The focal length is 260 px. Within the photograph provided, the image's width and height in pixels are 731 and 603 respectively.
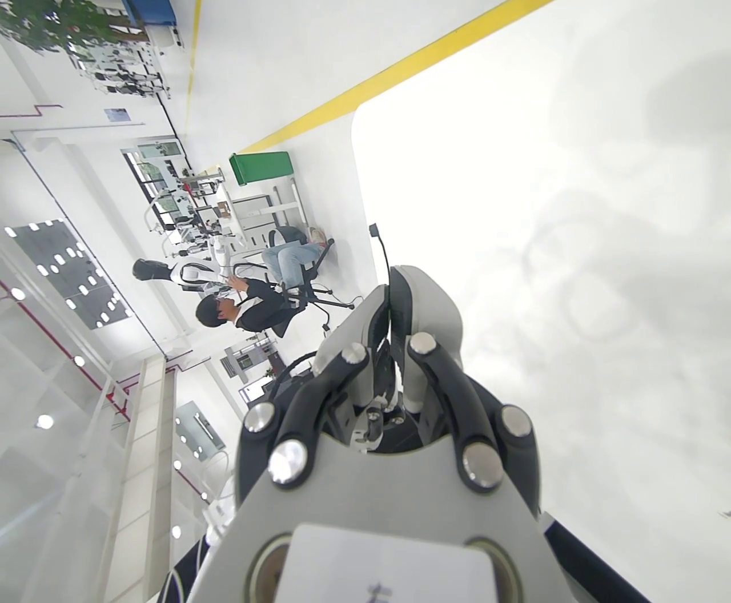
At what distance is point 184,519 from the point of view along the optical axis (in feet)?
14.067

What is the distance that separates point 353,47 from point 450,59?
1383mm

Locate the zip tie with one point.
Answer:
(383, 253)

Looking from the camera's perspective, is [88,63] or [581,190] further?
[88,63]

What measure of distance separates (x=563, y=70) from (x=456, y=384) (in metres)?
0.238

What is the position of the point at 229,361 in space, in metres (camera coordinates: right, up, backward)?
(-3.560, -1.782, -5.709)

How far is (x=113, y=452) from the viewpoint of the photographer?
446.9 centimetres

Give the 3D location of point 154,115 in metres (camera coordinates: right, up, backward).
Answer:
(-4.590, 3.287, -5.019)

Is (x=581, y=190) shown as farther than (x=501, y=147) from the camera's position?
No

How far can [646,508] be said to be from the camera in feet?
0.832

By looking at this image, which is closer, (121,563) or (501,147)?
(501,147)

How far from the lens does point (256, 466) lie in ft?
0.202

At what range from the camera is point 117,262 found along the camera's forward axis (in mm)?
4979

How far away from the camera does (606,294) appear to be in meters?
0.214

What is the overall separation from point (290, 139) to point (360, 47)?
1.193 metres

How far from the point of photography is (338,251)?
227.0cm

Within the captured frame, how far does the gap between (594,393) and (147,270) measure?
296.5 cm

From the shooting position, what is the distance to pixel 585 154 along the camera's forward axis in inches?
7.56
